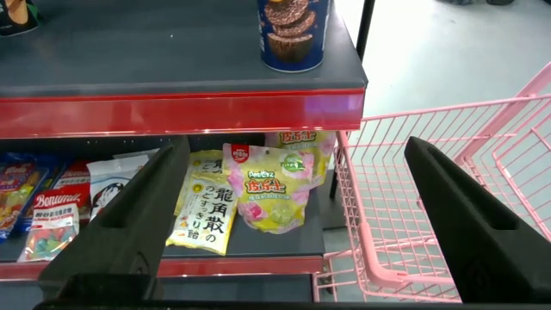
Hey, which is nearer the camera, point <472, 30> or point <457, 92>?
Point <457, 92>
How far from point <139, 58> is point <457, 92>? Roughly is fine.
About 211cm
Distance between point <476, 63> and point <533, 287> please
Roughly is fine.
About 257cm
